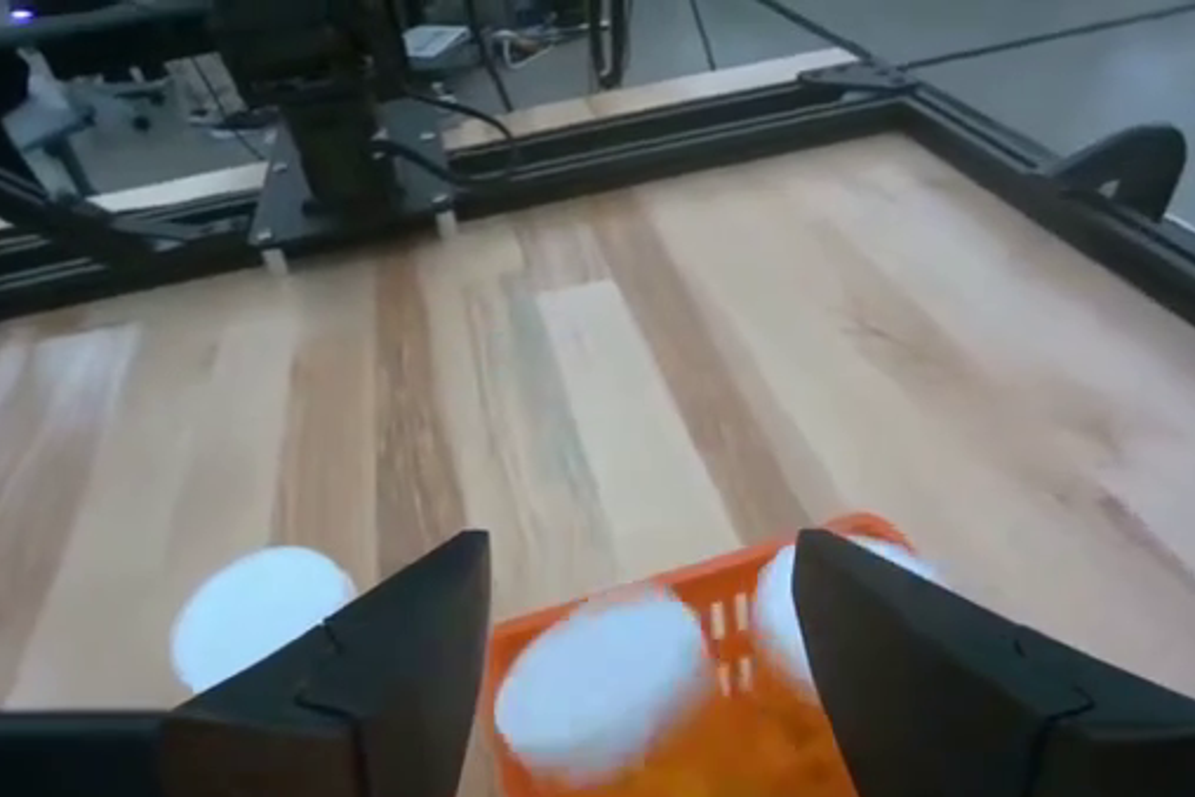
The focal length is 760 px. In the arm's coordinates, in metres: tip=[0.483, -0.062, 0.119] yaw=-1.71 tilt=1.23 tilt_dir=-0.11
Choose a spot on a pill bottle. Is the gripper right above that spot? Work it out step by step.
Pill bottle: pixel (619, 720)
Where the gripper would land: (653, 720)
Error right in the picture ≈ -0.006 m
Error up in the picture ≈ 0.000 m
Picture right, in the arm's axes = (cos(yaw), sin(yaw)) = (cos(-1.71), sin(-1.71)) = (-0.139, -0.990)
Picture up, in the arm's axes = (-sin(yaw), cos(yaw)) = (0.990, -0.139)
Move = error right × picture right + error up × picture up = -0.006 × (-0.139, -0.990) + 0.000 × (0.990, -0.139) = (0.001, 0.006) m
New position = tip + move = (0.483, -0.062) + (0.001, 0.006) = (0.484, -0.056) m
Length of the move = √(0.001² + 0.006²) = 0.006 m
Lined up (within 0.02 m)? 0.006 < 0.02, so yes
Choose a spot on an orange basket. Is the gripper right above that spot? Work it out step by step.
Orange basket: pixel (713, 584)
Where the gripper would land: (653, 720)
Error right in the picture ≈ 0.019 m
Error up in the picture ≈ 0.053 m
Picture right, in the arm's axes = (cos(yaw), sin(yaw)) = (cos(-1.71), sin(-1.71)) = (-0.139, -0.990)
Picture up, in the arm's axes = (-sin(yaw), cos(yaw)) = (0.990, -0.139)
Move = error right × picture right + error up × picture up = 0.019 × (-0.139, -0.990) + 0.053 × (0.990, -0.139) = (0.050, -0.026) m
New position = tip + move = (0.483, -0.062) + (0.050, -0.026) = (0.533, -0.088) m
Length of the move = √(0.050² + (-0.026)²) = 0.056 m
Lined up (within 0.02 m)? 0.056 ≥ 0.02, so no
